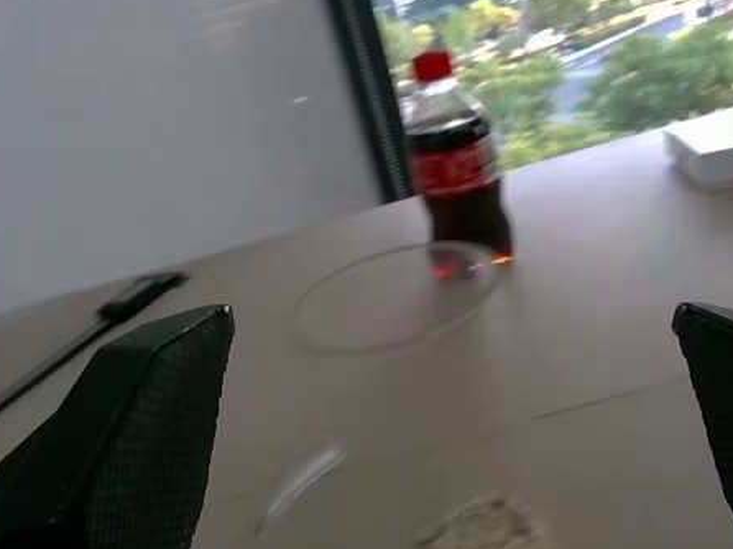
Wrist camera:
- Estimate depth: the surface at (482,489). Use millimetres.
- Approximately 249 millimetres.
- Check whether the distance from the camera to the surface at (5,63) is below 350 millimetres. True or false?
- false
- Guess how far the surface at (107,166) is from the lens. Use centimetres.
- Depth: 83.5 centimetres.
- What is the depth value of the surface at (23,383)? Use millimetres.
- I'd estimate 492 millimetres.
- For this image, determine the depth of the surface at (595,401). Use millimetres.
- Around 281 millimetres.
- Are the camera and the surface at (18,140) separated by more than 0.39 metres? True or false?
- true
